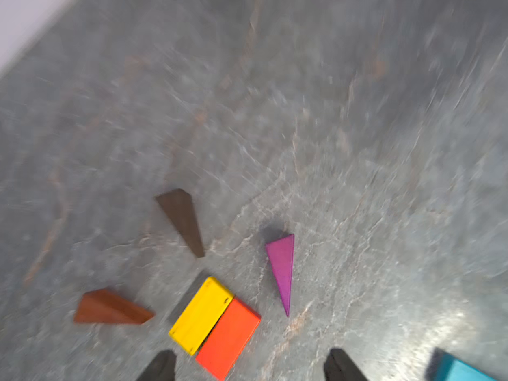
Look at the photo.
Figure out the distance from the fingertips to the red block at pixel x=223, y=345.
15.6 cm from the fingertips.

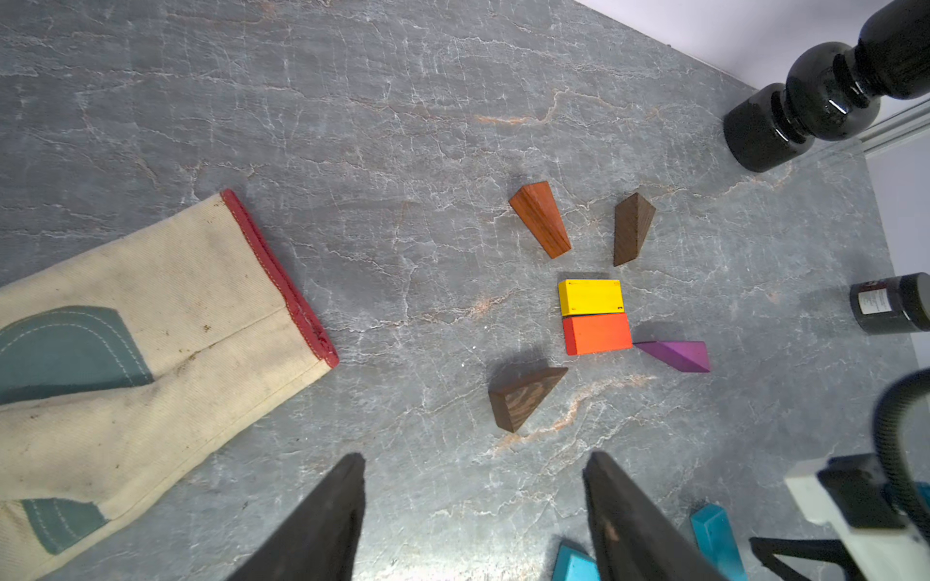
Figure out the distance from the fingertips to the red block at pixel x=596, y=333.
21.7 cm from the fingertips.

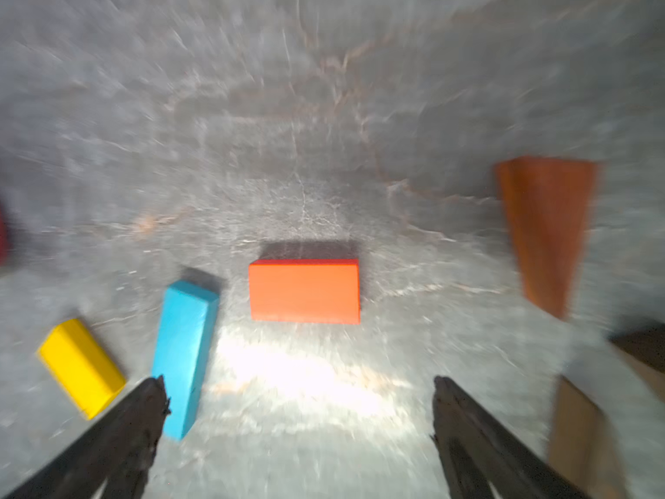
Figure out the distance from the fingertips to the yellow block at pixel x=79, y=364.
17.8 cm from the fingertips.

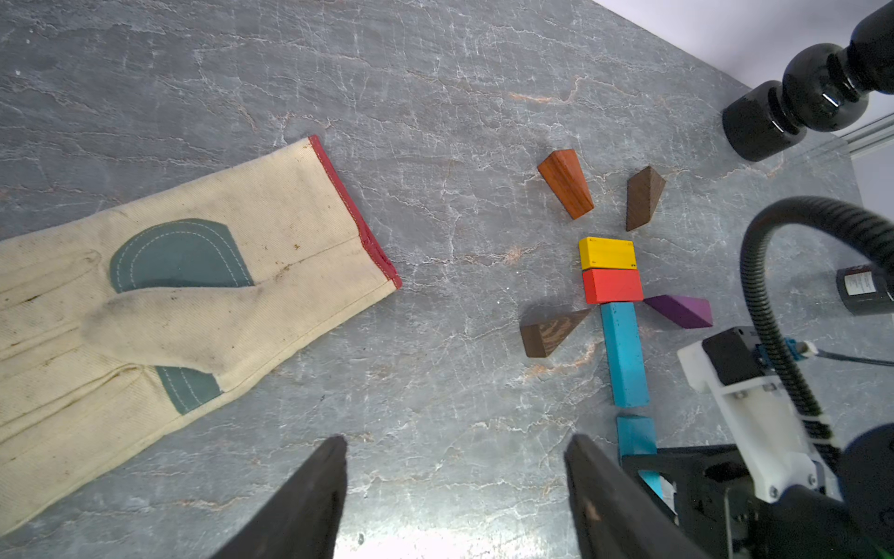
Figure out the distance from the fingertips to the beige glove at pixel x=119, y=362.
21.0 cm from the fingertips.

